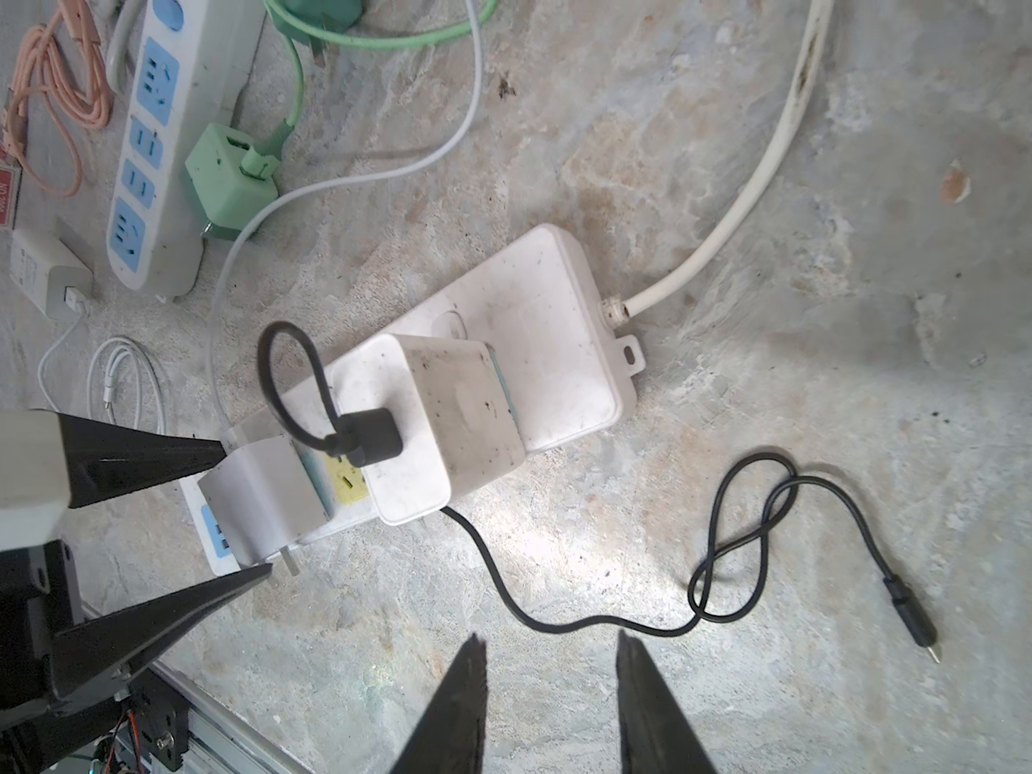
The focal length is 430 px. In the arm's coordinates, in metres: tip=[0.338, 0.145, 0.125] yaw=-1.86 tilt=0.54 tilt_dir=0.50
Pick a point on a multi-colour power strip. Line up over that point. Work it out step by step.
Multi-colour power strip: pixel (200, 36)
Where the gripper would land: (653, 506)
Offset right in the picture ≈ -0.244 m
Offset up in the picture ≈ 0.227 m
Picture right, in the arm's axes = (cos(yaw), sin(yaw)) = (cos(-1.86), sin(-1.86)) = (-0.285, -0.958)
Picture up, in the arm's axes = (-sin(yaw), cos(yaw)) = (0.958, -0.285)
Move = offset right · picture right + offset up · picture up = -0.244 · (-0.285, -0.958) + 0.227 · (0.958, -0.285) = (0.287, 0.169) m
Target = tip + move = (0.338, 0.145) + (0.287, 0.169) = (0.625, 0.314) m
Length of the move = √(0.287² + 0.169²) = 0.333 m
Lined up before moving (within 0.02 m)? 0.333 ≥ 0.02, so no
